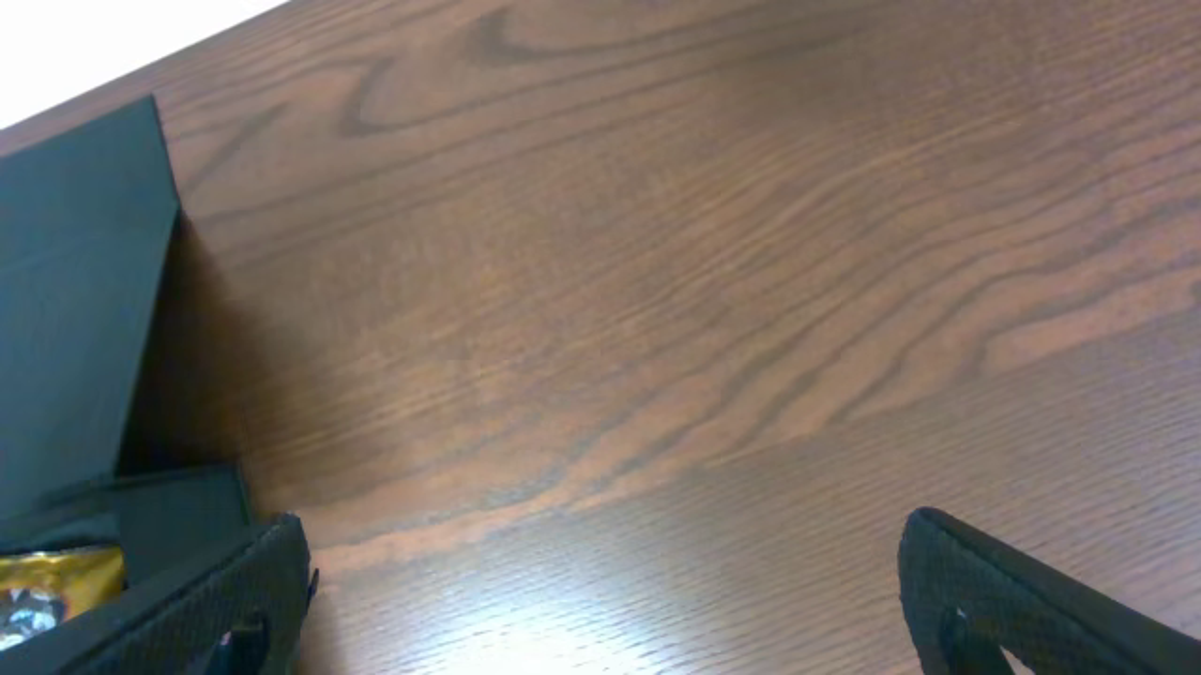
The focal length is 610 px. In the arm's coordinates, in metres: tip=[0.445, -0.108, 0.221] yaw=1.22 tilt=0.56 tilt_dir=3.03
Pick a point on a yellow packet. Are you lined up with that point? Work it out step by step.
Yellow packet: at (57, 584)
Spot straight below the gripper: (660, 452)
Error right in the image ≈ -0.331 m
Error up in the image ≈ -0.075 m
Image right, in the arm's axes = (cos(yaw), sin(yaw)) = (cos(1.22), sin(1.22)) = (0.344, 0.939)
Image up, in the arm's axes = (-sin(yaw), cos(yaw)) = (-0.939, 0.344)
Move = error right · image right + error up · image up = -0.331 · (0.344, 0.939) + (-0.075) · (-0.939, 0.344) = (-0.043, -0.337) m
New position = tip + move = (0.445, -0.108) + (-0.043, -0.337) = (0.402, -0.445) m
Length of the move = √((-0.043)² + (-0.337)²) = 0.340 m
Lined up (within 0.02 m)? 0.340 ≥ 0.02, so no
